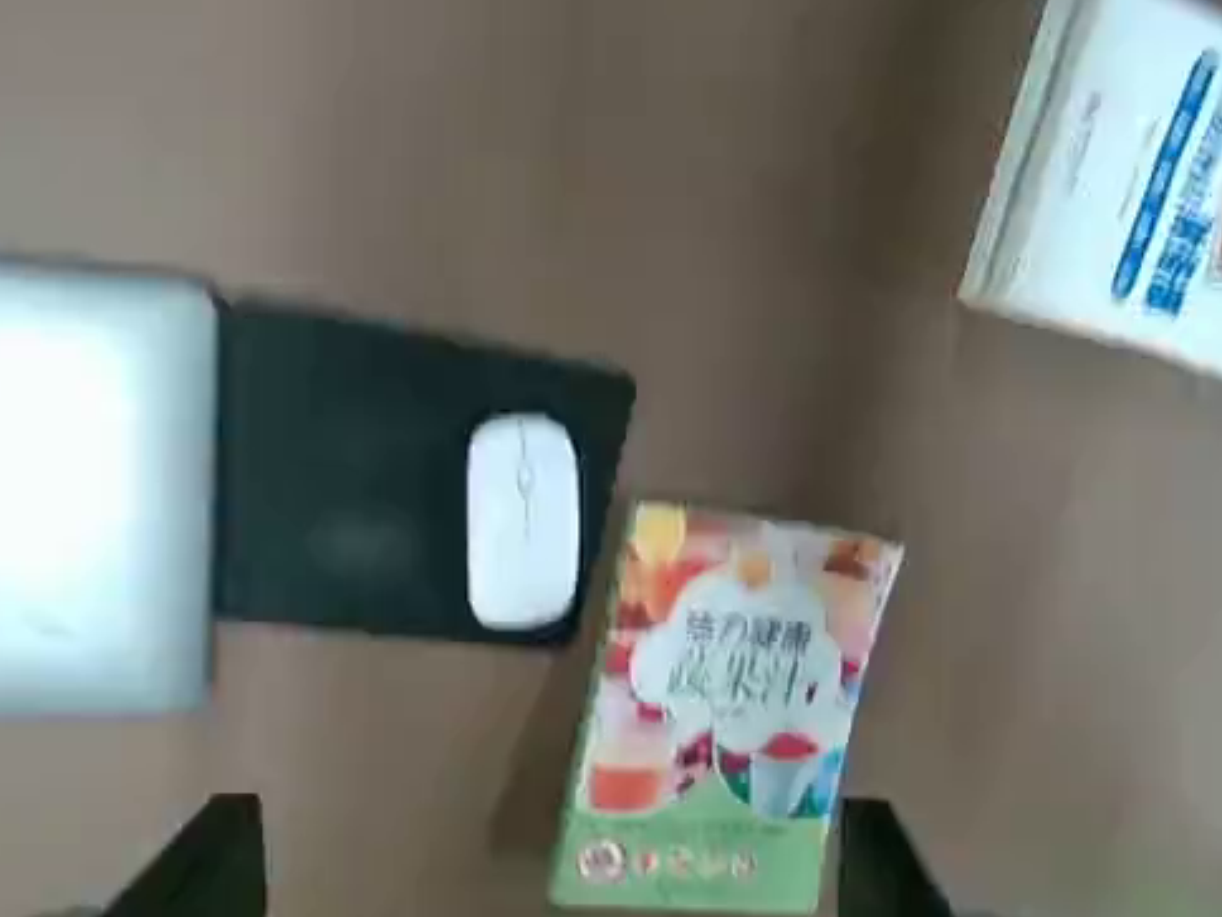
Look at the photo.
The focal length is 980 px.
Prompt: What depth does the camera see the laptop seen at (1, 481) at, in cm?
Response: 42.4 cm

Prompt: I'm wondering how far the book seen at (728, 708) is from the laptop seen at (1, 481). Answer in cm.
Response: 38.9 cm

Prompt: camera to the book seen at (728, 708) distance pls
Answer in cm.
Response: 57.4 cm

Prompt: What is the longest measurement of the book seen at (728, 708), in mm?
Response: 245 mm

